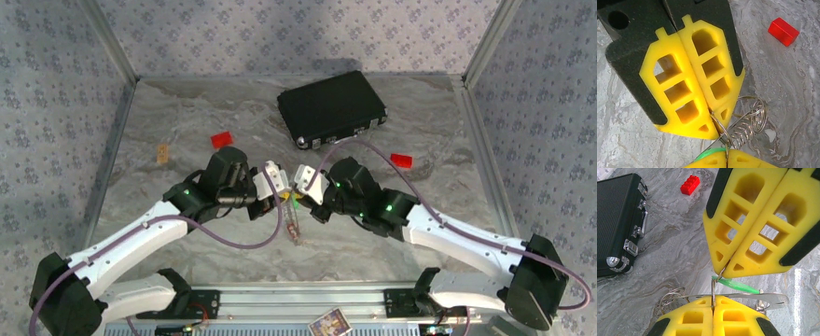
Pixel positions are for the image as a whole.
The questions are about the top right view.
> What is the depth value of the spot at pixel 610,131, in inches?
11.2 in
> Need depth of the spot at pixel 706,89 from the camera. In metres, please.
0.089 m
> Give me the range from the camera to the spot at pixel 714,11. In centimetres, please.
7.9 cm
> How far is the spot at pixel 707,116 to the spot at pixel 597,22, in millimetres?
394 mm
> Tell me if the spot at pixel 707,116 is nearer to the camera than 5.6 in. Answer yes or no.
Yes
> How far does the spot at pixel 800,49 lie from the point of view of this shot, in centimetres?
42.1 cm
